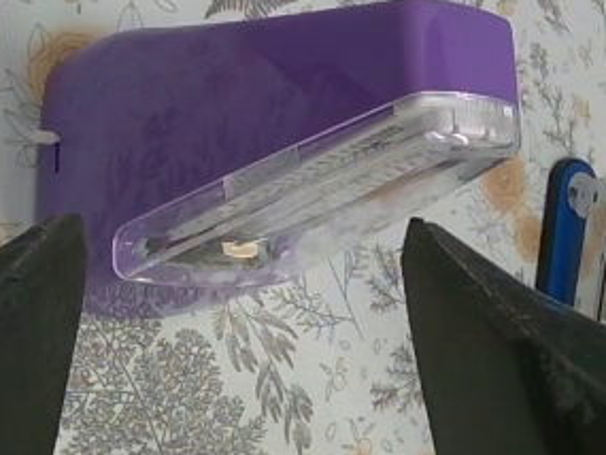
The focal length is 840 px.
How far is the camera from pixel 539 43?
53.0cm

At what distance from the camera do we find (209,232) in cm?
26.4

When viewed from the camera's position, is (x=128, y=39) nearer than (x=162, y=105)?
No

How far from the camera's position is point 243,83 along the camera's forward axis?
0.240 meters

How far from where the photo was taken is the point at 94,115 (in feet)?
1.003

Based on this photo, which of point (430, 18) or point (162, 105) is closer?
point (430, 18)

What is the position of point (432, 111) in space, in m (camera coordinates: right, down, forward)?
(0.031, -0.028, 0.199)

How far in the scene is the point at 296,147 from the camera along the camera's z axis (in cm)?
22.1

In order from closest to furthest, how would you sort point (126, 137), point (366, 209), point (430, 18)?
point (430, 18) → point (366, 209) → point (126, 137)

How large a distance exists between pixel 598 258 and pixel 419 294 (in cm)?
39.4

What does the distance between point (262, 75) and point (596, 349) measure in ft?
0.519

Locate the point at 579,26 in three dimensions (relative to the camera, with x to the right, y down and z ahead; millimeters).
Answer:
(183, -134, 554)

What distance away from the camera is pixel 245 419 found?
1.290 feet

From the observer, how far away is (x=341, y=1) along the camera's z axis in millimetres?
439

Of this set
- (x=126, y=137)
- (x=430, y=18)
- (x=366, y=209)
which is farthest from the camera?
(x=126, y=137)

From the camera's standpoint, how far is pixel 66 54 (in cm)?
35.0

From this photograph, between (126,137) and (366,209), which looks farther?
(126,137)

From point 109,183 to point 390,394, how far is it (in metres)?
0.213

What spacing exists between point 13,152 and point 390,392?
0.227 metres

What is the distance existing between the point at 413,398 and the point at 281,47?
27.2 centimetres

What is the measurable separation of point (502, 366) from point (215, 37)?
7.05 inches

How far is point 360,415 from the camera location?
0.432 meters

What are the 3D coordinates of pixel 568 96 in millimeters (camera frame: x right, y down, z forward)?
(171, -85, 543)
